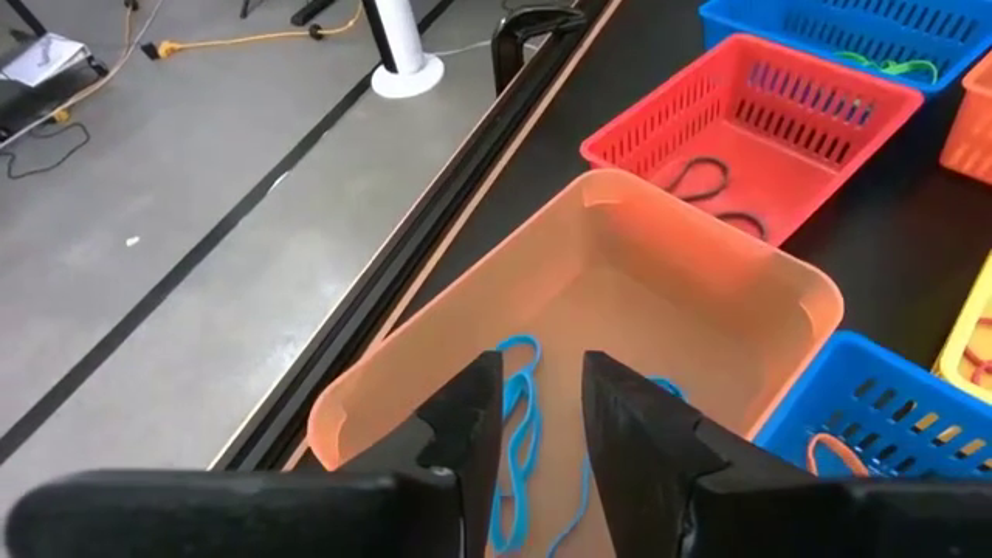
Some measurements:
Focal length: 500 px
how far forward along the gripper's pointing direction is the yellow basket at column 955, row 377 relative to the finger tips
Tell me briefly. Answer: 5.8 centimeters in the pointing direction.
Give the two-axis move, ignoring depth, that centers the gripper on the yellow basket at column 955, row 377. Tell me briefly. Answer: That's 15.1 centimeters right and 3.6 centimeters down.
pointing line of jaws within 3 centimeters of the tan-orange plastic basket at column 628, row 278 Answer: No.
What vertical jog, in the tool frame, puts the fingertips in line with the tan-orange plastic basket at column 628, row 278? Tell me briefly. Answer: Move 3.8 centimeters down.
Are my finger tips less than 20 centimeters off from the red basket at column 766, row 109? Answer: No.
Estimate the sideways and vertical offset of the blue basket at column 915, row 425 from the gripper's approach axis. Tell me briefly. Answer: Move the gripper 15.0 centimeters right and 6.2 centimeters down.
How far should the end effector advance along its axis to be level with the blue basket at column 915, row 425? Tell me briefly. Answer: 6.6 centimeters from the fingertips.
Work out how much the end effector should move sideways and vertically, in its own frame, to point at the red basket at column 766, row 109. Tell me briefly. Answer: Shift 16.4 centimeters right and 5.2 centimeters up.
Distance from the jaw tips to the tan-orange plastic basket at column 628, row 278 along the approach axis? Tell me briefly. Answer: 17.0 centimeters forward.
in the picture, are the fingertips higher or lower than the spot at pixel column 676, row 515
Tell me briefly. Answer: The fingertips are higher in the picture.
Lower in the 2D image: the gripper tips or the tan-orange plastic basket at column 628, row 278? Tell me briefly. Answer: The gripper tips are lower in the 2D image.
